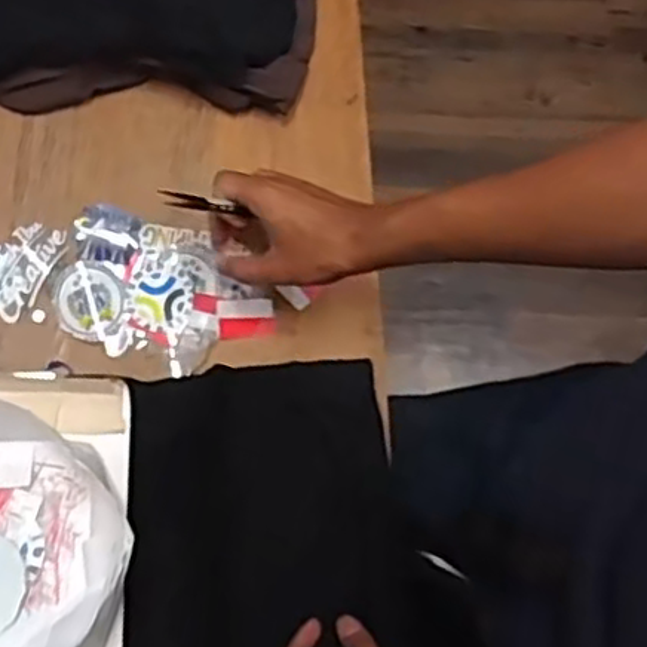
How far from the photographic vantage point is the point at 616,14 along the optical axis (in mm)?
1872

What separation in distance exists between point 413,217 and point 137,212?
0.257 metres

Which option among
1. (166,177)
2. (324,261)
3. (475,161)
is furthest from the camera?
(475,161)

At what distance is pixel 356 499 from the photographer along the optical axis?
2.379 feet

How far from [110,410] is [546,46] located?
1.506 meters

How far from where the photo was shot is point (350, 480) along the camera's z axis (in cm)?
72.7

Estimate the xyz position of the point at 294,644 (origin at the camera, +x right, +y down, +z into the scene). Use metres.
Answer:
(-0.024, 0.226, 0.663)

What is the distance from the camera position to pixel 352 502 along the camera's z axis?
72.4 centimetres

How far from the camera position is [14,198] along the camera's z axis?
27.59 inches

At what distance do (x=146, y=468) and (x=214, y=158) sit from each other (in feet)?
0.860

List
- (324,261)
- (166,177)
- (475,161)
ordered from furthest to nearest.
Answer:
(475,161) → (166,177) → (324,261)

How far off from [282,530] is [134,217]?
10.85 inches

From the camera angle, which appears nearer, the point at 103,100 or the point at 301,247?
the point at 301,247

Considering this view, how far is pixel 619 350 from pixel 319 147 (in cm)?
105.7

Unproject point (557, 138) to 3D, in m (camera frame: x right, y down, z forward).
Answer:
(0.433, -0.354, 1.777)

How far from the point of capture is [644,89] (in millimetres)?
1834

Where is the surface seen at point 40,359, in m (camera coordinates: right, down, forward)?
(-0.222, 0.029, 0.686)

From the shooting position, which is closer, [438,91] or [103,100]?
[103,100]

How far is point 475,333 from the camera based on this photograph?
160.5 cm

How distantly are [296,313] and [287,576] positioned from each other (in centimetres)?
20.2

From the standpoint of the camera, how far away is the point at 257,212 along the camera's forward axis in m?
0.648

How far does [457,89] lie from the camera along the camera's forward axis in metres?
1.748
